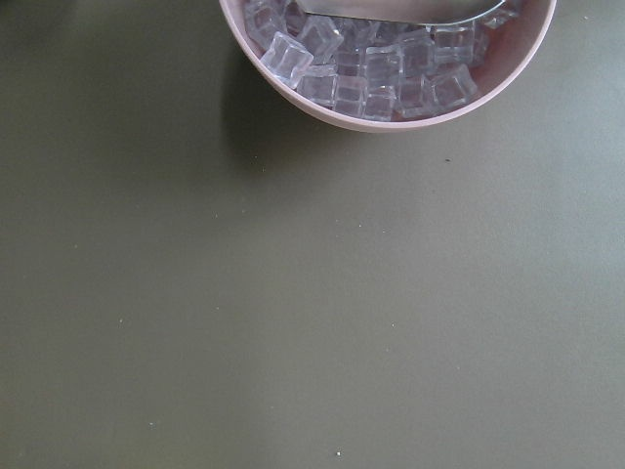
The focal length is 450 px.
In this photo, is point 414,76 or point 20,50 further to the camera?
point 20,50

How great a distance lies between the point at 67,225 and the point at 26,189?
40 millimetres

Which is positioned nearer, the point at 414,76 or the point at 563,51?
the point at 414,76

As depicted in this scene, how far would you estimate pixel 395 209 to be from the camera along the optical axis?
1.122 feet

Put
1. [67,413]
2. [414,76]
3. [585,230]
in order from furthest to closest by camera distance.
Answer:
[585,230] → [67,413] → [414,76]

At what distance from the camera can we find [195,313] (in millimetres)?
330

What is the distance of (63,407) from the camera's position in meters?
0.32

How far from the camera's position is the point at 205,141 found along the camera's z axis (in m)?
0.34

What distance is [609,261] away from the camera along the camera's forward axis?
1.144 feet

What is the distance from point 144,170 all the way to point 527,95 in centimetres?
29.9

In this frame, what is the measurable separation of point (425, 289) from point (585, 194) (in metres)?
0.15

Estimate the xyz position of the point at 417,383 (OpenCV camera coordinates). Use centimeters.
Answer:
(7.7, 11.2, 33.6)

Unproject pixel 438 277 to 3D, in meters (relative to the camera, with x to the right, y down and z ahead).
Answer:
(0.095, 0.033, 0.341)

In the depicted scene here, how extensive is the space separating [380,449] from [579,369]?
0.16 meters

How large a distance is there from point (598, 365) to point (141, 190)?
37.0 centimetres

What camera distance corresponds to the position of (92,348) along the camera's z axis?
32.5 cm

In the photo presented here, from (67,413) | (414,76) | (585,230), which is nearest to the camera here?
(414,76)

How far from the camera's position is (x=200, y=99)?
338 millimetres

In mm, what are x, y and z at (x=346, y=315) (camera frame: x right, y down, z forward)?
(24, 61, 336)

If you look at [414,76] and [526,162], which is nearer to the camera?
[414,76]

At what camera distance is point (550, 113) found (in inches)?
13.87

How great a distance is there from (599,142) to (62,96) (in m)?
0.41

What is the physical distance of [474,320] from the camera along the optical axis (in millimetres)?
341
